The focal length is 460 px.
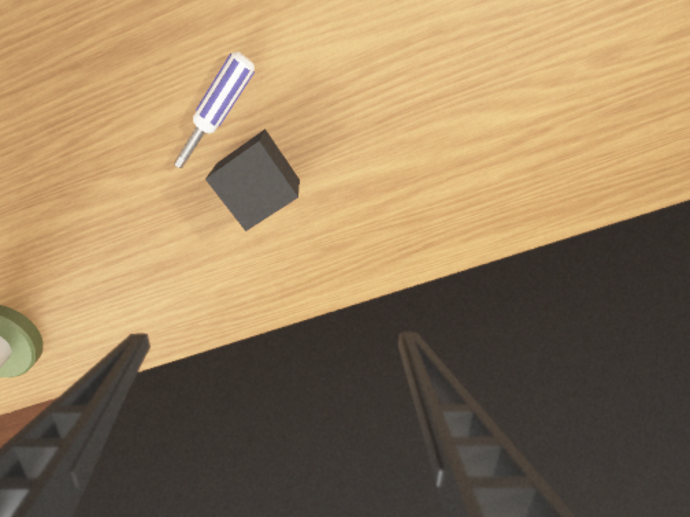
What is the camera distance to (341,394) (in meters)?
0.893

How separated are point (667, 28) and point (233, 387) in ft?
3.055

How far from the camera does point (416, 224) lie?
0.477 m

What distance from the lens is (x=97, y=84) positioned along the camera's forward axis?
400 millimetres

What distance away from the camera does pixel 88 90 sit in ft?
1.317

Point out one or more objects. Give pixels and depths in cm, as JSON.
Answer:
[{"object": "screwdriver", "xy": [218, 101], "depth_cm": 39.3}, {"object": "cube", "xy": [255, 181], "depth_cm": 38.9}]

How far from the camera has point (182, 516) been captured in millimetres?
744

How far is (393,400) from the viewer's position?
0.838 metres

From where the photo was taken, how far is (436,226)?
479mm

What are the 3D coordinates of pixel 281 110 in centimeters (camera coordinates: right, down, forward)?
(-5.8, -13.2, 42.1)

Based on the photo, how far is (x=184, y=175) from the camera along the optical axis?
1.440 feet

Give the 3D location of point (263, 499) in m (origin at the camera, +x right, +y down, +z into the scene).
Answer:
(-0.134, 0.395, 0.726)
